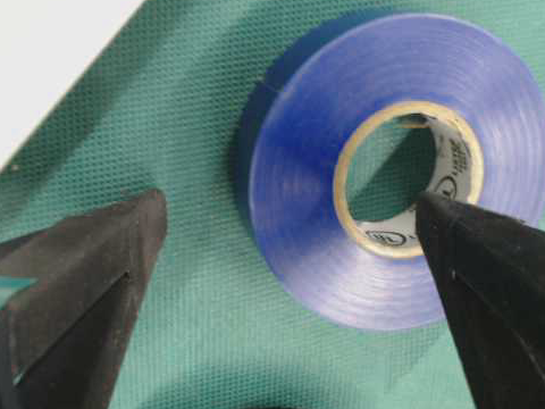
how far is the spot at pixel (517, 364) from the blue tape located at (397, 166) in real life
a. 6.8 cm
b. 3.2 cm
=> a
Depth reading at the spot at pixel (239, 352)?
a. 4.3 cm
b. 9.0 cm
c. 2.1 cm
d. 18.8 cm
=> d
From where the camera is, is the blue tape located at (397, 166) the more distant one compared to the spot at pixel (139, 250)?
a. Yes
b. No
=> a
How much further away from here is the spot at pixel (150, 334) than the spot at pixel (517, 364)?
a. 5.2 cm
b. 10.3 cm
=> a
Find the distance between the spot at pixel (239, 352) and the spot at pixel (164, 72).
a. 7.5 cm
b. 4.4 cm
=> a
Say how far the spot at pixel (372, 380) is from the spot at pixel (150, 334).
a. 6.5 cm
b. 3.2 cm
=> a
